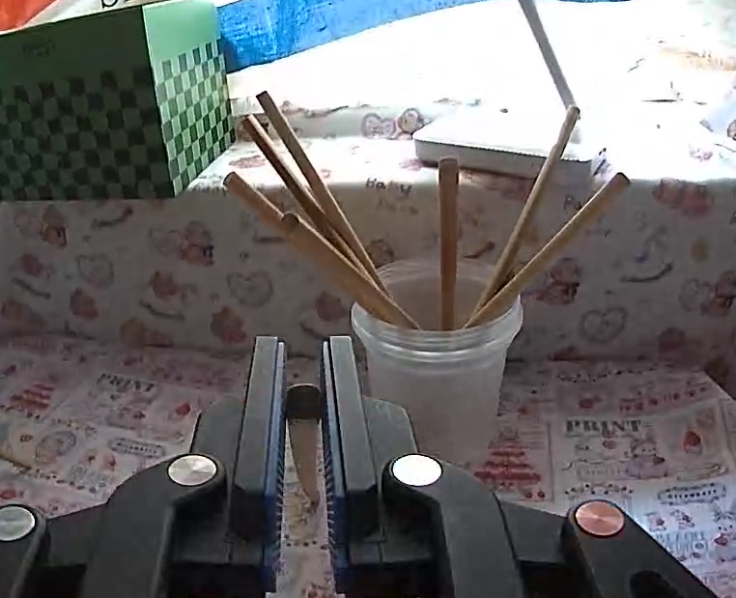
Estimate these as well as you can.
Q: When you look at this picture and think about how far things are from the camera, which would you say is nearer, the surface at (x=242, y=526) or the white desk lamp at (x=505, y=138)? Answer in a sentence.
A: Comparing how far the surface at (x=242, y=526) and the white desk lamp at (x=505, y=138) are from the camera, the nearer is the surface at (x=242, y=526).
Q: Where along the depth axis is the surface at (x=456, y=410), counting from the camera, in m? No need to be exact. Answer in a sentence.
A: The surface at (x=456, y=410) appears at a camera distance of 0.33 m.
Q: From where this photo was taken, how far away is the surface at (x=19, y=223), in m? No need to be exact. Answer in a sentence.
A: The depth of the surface at (x=19, y=223) is 0.44 m.
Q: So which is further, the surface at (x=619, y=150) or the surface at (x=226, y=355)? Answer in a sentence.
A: Seen from the camera, of the surface at (x=619, y=150) and the surface at (x=226, y=355) the further one is the surface at (x=226, y=355).
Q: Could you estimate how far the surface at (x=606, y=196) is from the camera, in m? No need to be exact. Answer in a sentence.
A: The distance from the camera to the surface at (x=606, y=196) comes out to 0.22 m.
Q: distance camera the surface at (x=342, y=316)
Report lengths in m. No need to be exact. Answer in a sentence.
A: In camera coordinates, the surface at (x=342, y=316) has a depth of 0.44 m.
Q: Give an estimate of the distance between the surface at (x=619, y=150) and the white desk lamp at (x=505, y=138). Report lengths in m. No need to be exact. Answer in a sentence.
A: Between the surface at (x=619, y=150) and the white desk lamp at (x=505, y=138), the distance is 0.09 m.
